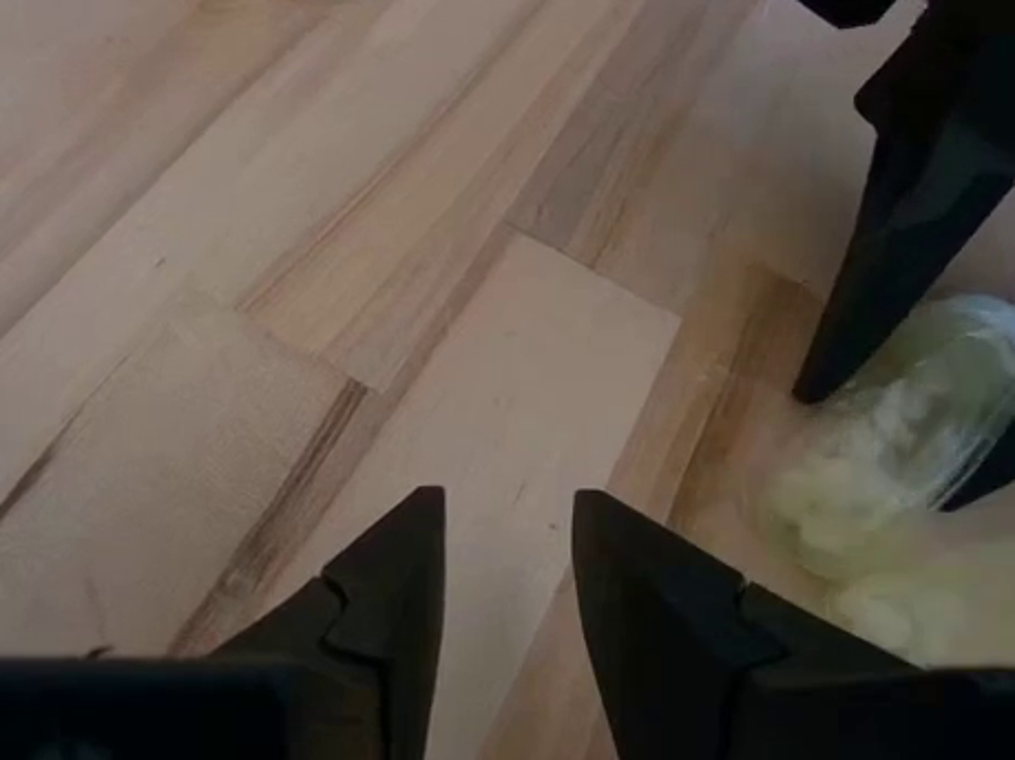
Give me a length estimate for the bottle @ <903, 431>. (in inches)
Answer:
2.6 in
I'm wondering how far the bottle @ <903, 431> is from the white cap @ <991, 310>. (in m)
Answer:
0.029 m
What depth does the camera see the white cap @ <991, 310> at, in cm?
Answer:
14.2 cm
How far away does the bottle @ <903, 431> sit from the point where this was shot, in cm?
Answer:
14.7 cm
